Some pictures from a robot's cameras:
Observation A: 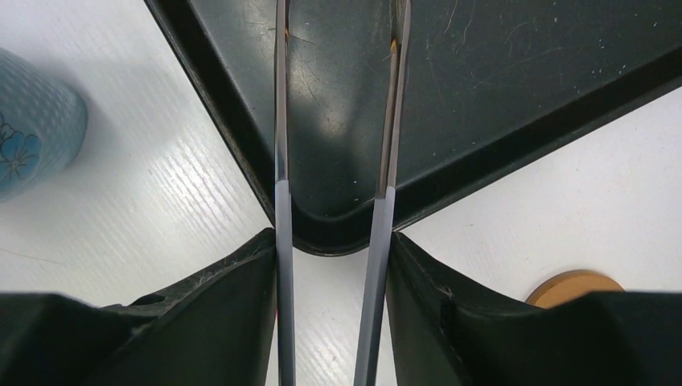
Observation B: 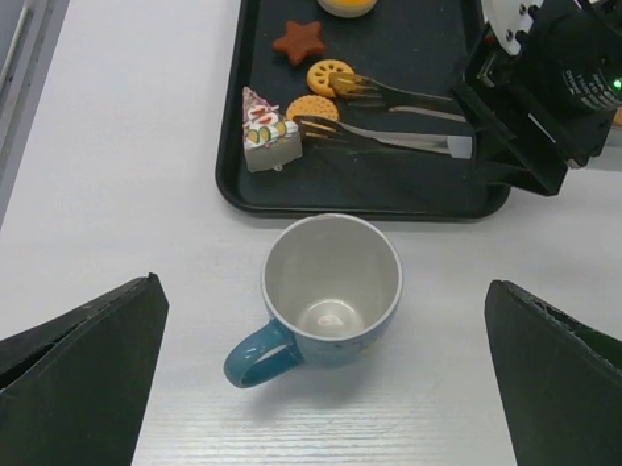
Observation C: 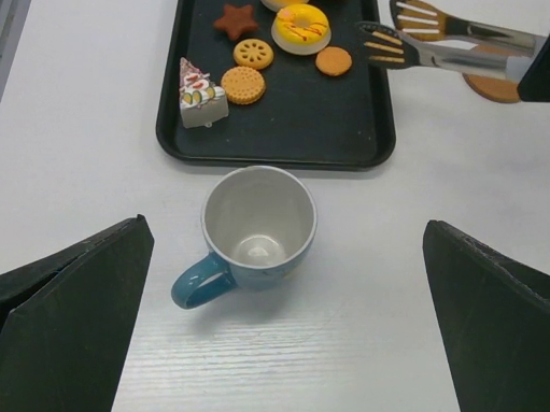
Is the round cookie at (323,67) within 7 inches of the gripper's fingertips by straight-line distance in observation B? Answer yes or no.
No
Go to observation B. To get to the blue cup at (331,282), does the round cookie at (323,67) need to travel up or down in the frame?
Down
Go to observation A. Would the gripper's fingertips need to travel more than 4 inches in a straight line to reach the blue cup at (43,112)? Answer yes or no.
Yes
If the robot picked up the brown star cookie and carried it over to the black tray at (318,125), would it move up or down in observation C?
Down
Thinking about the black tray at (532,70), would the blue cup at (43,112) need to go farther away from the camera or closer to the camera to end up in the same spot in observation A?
Farther
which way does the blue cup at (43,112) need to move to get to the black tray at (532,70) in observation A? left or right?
Right
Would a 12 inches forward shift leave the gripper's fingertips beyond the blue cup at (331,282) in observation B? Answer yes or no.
Yes
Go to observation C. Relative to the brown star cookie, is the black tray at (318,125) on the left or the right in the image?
Right
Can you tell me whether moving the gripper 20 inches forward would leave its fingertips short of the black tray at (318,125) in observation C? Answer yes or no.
No
